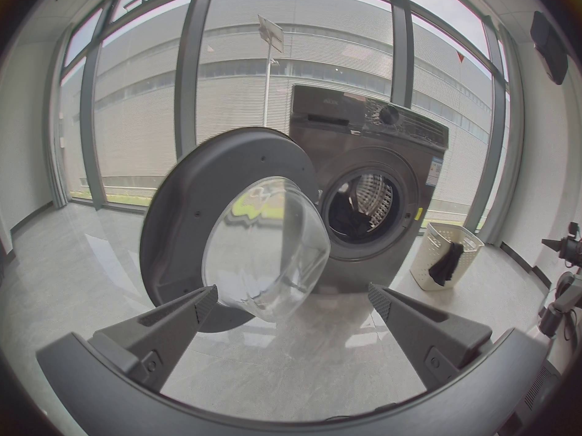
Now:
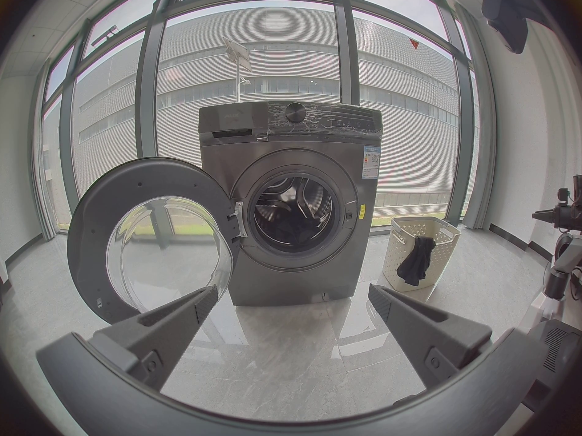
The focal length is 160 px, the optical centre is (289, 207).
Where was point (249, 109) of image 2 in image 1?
[346, 100]
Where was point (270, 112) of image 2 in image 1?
[367, 108]
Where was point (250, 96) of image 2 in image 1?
[306, 81]
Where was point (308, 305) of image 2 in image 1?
[351, 294]
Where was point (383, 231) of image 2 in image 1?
hidden
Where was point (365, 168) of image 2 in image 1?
[430, 176]
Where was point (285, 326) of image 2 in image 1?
[330, 313]
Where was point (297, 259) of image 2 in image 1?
[355, 251]
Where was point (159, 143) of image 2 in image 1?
[195, 117]
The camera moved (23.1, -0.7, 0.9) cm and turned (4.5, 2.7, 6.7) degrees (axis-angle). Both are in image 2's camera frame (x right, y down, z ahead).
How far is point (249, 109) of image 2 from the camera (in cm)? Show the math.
Match in image 1: (346, 100)
Lens distortion: too large to triangulate
Estimated depth ≈ 41.7 cm
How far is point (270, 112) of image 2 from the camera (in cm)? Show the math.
Match in image 1: (367, 108)
Lens distortion: too large to triangulate
Estimated depth ≈ 42.4 cm
